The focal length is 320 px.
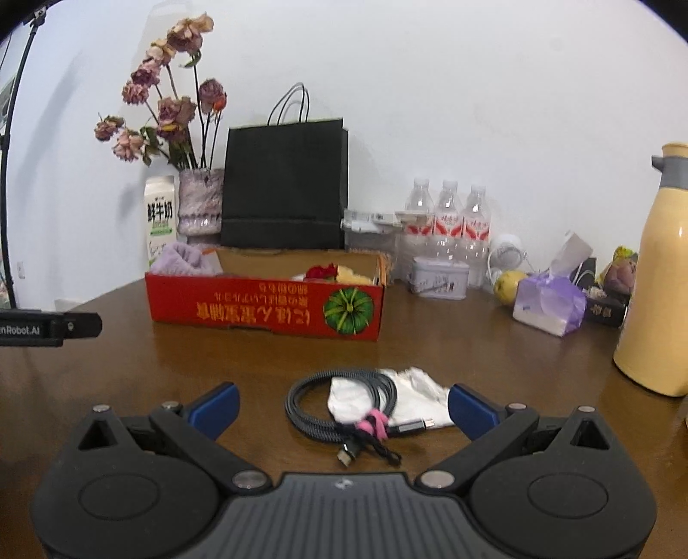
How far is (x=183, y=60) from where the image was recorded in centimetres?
59.1

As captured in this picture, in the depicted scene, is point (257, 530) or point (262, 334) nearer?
point (257, 530)

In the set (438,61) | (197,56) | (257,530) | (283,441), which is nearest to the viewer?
(257,530)

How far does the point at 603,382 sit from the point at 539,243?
45.4cm

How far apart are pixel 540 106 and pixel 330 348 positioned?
71.9 centimetres

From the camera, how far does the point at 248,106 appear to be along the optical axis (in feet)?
2.07

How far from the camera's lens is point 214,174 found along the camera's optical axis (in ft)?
1.93

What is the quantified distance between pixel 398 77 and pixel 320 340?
1.976 feet

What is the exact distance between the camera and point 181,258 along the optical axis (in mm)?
386

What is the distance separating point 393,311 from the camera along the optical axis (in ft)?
1.60

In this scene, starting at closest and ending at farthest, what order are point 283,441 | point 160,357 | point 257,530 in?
point 257,530 < point 283,441 < point 160,357

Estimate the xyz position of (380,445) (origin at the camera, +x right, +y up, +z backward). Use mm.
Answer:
(22, -87, -191)

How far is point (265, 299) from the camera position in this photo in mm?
374

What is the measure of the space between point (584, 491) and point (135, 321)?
507mm

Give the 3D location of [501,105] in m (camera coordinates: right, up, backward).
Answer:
(0.350, 0.462, -0.549)

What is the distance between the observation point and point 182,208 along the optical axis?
23.79 inches

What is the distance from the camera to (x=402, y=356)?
0.35m

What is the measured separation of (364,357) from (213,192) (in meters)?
0.50

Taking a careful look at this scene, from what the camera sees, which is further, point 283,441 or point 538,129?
point 538,129

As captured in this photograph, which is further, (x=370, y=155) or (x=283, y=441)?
(x=370, y=155)

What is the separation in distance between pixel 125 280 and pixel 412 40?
104.3cm

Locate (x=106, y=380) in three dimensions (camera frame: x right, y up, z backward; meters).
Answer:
(-0.243, -0.072, -0.252)

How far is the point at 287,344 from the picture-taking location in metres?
0.36
